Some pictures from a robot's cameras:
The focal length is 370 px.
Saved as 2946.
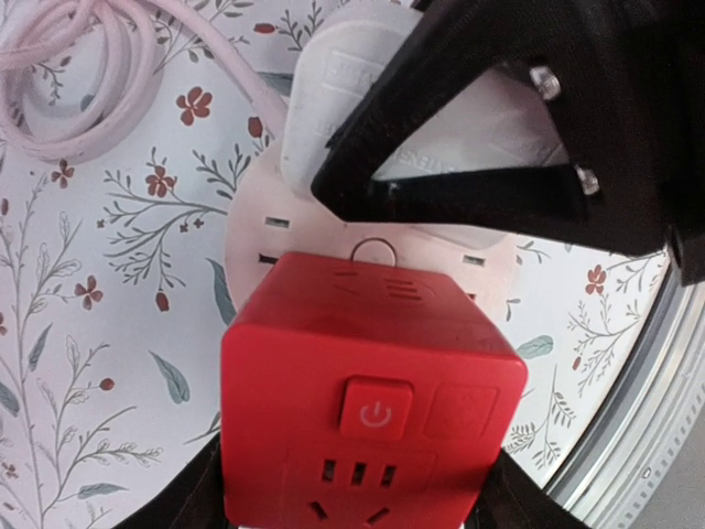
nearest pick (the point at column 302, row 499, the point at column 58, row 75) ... The point at column 302, row 499.
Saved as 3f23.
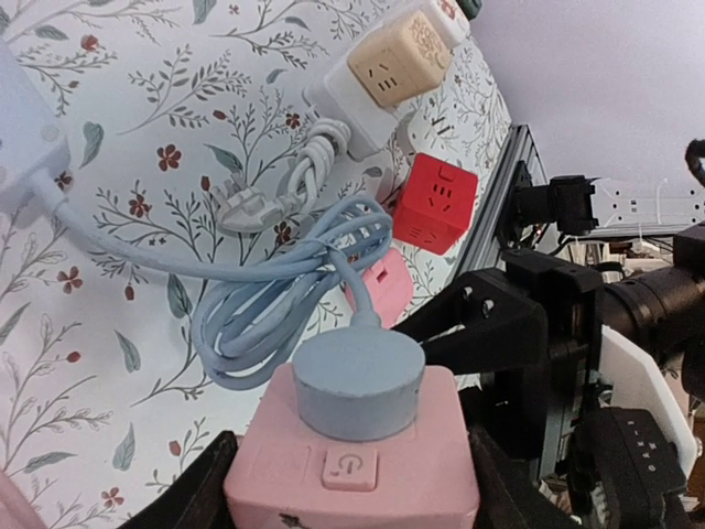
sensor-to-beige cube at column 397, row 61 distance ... 25.2 cm.
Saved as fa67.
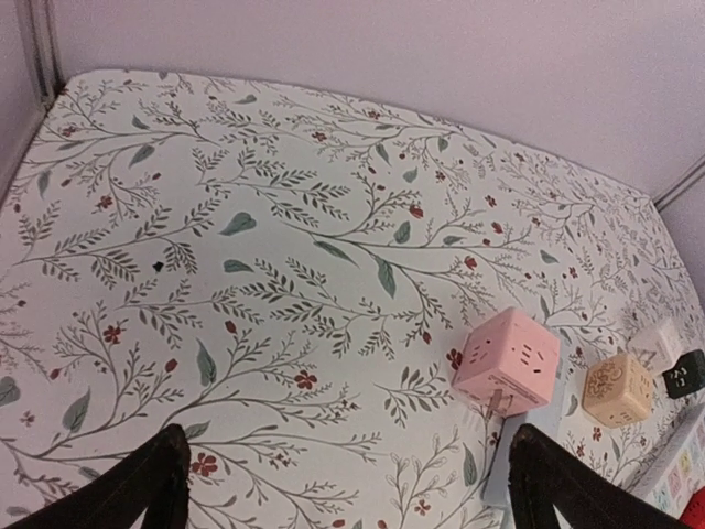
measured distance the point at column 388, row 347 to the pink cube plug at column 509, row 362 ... 9.3 cm.
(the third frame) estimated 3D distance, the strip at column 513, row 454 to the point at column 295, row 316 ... 20.2 cm.
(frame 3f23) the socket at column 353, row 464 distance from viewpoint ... 7.7 cm.
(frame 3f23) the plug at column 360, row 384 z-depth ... 8.4 cm.
